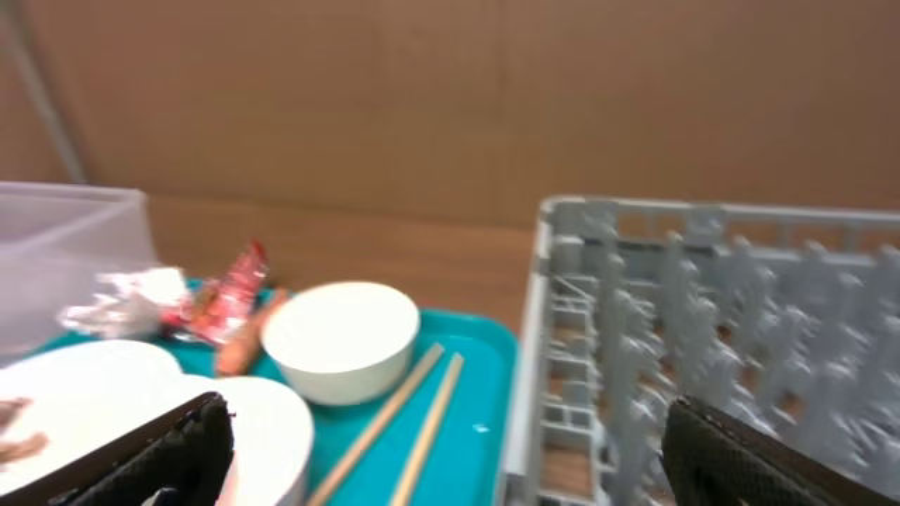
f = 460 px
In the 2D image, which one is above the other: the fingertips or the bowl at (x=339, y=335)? the bowl at (x=339, y=335)
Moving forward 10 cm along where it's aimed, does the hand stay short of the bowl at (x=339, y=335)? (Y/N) Y
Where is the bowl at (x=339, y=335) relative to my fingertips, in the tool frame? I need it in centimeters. 8.9 cm left, 14.8 cm down, 24.1 cm forward
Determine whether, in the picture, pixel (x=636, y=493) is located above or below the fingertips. below
